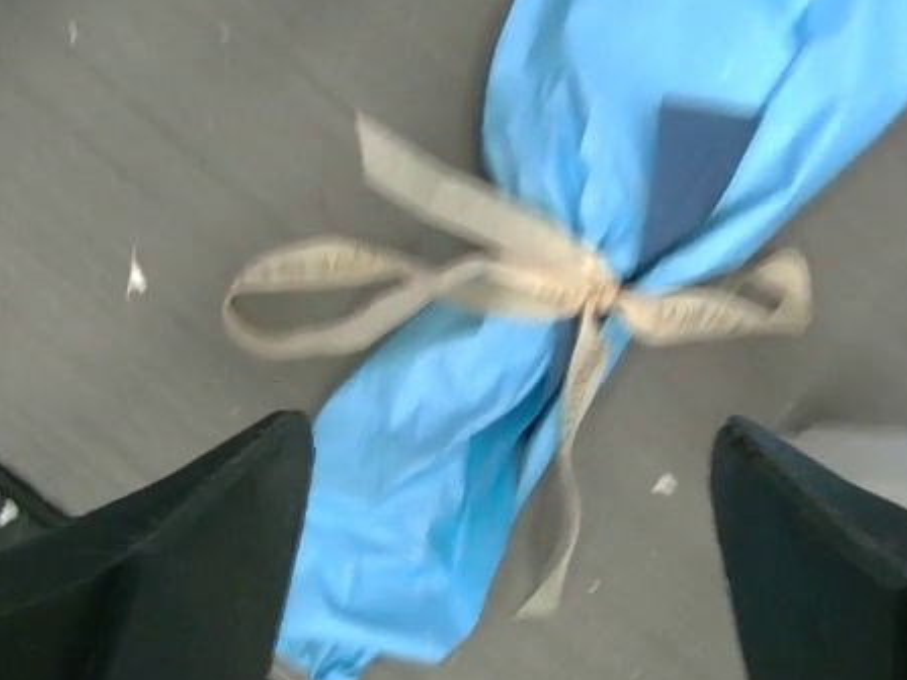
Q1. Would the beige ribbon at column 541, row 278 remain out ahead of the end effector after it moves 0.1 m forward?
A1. Yes

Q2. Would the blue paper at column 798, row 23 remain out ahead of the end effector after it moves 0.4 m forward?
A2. No

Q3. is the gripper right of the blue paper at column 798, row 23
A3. No

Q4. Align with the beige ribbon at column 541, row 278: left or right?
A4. Right

